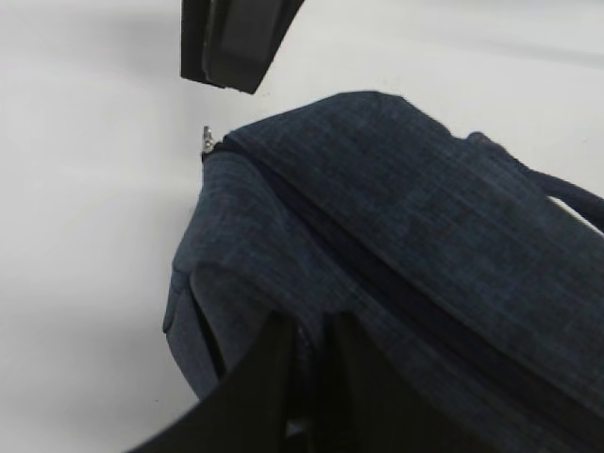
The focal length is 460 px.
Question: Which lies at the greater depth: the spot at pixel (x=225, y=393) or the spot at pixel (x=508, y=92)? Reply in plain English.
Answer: the spot at pixel (x=508, y=92)

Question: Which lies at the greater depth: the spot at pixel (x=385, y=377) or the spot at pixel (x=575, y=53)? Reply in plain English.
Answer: the spot at pixel (x=575, y=53)

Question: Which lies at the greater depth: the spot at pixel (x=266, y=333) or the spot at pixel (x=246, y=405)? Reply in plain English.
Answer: the spot at pixel (x=266, y=333)

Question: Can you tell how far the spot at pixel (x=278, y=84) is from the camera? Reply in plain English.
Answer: Estimated at 29.4 cm.

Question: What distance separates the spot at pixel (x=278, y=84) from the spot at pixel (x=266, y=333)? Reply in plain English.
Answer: Roughly 22.0 cm in a straight line.

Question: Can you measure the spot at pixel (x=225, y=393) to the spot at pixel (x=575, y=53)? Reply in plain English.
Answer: The distance is about 31.7 cm.

